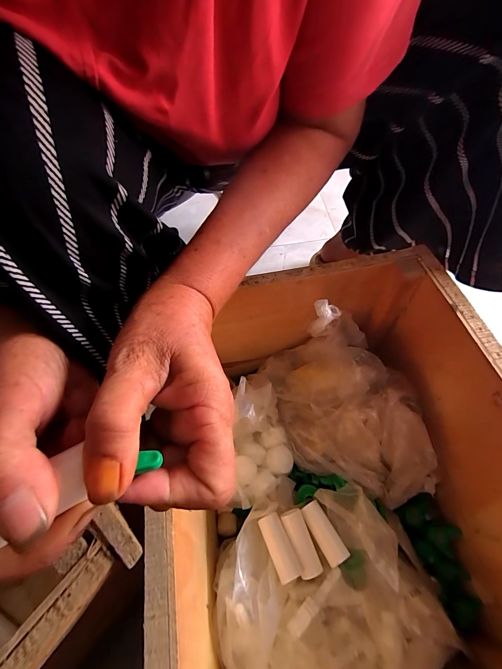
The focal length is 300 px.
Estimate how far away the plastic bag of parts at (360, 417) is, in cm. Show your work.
Endpoints: (315, 302), (396, 508)
Physical span ≈ 26.6 cm
Apparent span = √((396 − 315)² + (508 − 302)²) = 221 px
Distance = focal length × physical span ÷ apparent span = 300 × 26.6 ÷ 221 = 36.1 cm
